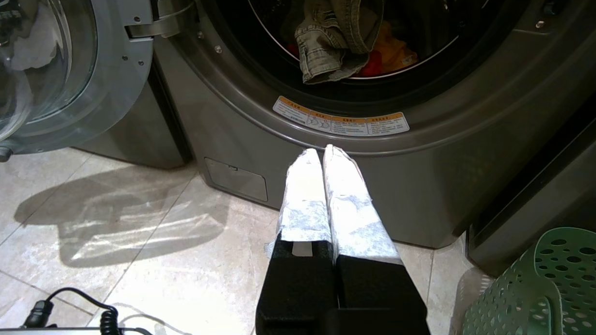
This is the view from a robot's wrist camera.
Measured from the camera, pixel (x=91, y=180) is 87.9 centimeters away.
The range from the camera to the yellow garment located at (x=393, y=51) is 67.3 centimeters.
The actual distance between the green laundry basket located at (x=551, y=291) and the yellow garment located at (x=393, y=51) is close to 50.9 centimeters.
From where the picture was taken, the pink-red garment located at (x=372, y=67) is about 59.7 centimeters away.
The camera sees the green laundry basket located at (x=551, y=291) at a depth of 36.0 centimeters.
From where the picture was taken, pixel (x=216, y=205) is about 83.1 centimeters away.
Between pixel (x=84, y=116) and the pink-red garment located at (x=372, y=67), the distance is 50.9 centimeters.
